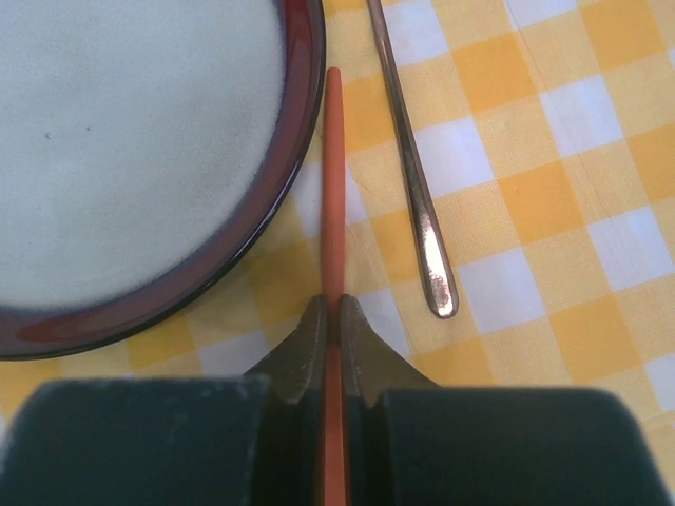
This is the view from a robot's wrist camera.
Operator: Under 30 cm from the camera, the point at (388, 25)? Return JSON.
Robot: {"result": true}
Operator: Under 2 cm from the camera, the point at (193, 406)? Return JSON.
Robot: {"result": false}
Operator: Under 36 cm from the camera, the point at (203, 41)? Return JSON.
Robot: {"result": true}
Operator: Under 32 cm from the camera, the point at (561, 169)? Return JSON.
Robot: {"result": true}
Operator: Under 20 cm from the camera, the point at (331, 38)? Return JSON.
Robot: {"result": true}
